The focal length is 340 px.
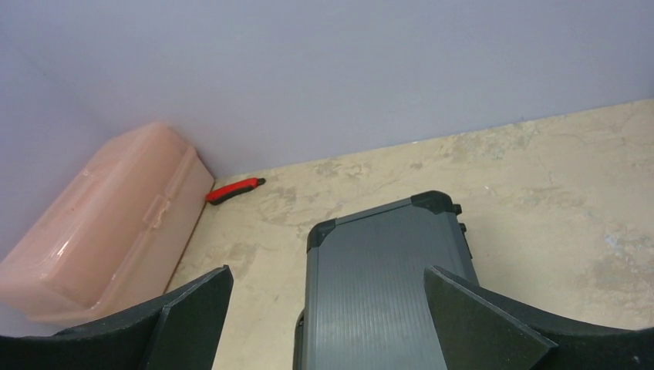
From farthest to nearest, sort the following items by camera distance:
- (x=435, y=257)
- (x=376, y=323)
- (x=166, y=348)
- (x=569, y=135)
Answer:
(x=569, y=135) → (x=435, y=257) → (x=376, y=323) → (x=166, y=348)

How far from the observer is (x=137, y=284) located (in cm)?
62.3

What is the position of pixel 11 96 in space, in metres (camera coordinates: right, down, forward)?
(-0.661, -0.190, 0.679)

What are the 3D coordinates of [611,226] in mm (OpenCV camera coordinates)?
(355, 47, 421)

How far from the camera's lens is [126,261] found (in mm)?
611

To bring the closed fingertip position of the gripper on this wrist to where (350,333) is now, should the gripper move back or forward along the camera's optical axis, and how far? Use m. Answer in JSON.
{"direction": "forward", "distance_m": 0.222}

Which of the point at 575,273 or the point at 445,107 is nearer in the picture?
the point at 575,273

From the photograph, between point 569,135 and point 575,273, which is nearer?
point 575,273

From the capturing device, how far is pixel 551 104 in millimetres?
562

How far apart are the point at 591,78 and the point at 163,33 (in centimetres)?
73.7

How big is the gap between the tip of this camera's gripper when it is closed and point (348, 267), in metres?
0.287

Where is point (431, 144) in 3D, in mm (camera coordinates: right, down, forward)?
(192, -87, 653)

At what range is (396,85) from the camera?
1.967ft

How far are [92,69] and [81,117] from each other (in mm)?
142

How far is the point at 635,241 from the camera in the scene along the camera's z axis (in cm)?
39.9

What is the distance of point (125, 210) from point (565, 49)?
0.799m

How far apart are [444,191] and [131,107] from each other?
71.6 centimetres

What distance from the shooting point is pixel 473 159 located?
586 millimetres

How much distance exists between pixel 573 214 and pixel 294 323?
0.430 meters

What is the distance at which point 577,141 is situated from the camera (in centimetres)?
52.3

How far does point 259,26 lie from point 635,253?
0.626 metres

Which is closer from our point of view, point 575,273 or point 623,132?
point 575,273

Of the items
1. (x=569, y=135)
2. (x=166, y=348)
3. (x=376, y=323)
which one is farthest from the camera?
(x=569, y=135)

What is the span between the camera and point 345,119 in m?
0.676

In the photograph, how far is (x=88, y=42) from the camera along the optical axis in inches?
26.12

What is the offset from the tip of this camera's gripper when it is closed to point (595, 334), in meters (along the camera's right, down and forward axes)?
(0.050, -0.010, -0.087)

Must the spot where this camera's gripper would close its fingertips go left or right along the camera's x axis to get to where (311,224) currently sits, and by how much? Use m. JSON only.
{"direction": "left", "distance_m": 0.040}
